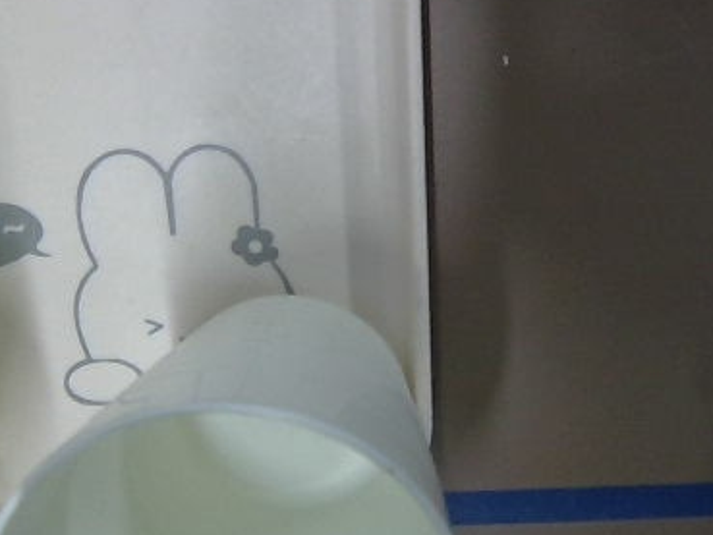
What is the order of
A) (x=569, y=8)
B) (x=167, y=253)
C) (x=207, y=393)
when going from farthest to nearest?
(x=167, y=253) > (x=569, y=8) > (x=207, y=393)

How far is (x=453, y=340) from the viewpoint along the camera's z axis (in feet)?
0.716

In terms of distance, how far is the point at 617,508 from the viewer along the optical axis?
0.228 metres

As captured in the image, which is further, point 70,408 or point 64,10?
point 70,408

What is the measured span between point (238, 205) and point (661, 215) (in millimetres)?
99

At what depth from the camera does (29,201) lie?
0.697 feet

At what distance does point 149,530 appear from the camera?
196 mm

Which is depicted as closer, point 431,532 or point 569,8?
point 431,532

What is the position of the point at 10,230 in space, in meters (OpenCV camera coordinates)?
(-0.080, -0.009, 0.215)

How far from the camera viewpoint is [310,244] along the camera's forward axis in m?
0.211

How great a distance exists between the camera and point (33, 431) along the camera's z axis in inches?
9.04

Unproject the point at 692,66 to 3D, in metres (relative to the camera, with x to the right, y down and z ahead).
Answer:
(0.075, -0.045, 0.196)

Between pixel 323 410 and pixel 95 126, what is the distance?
0.102m

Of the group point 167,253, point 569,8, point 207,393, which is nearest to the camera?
point 207,393

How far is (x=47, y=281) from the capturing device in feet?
0.714

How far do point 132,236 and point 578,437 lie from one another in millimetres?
120

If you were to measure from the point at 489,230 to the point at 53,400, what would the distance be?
4.52 inches

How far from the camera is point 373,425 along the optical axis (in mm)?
144

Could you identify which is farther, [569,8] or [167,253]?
[167,253]

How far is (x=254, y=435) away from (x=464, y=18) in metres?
0.113

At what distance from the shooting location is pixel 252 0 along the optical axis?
0.196 m

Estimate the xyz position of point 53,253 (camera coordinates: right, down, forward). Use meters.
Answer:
(-0.071, -0.003, 0.216)
